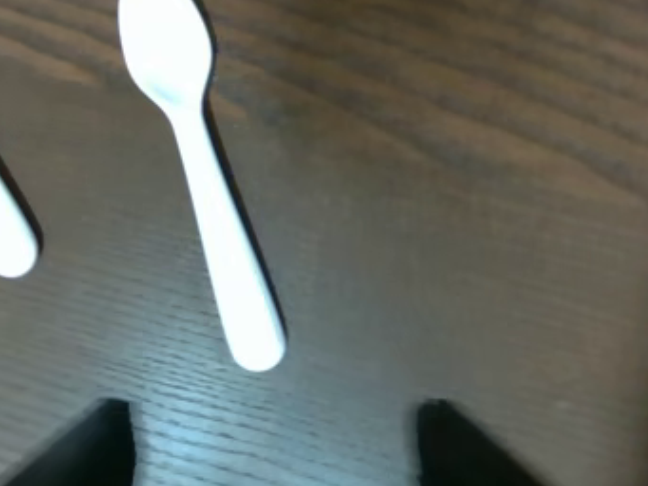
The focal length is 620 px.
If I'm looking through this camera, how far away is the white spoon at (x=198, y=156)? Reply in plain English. 23.5 centimetres or so.
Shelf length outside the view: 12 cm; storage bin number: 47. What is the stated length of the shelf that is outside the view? The stated length of the shelf is 12 cm.
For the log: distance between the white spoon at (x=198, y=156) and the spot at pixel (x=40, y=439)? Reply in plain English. Straight line: 13.5 centimetres.
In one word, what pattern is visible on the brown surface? Woodgrain
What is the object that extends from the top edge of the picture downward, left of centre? It is a white spoon.
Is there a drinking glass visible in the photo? No, there is no drinking glass visible.
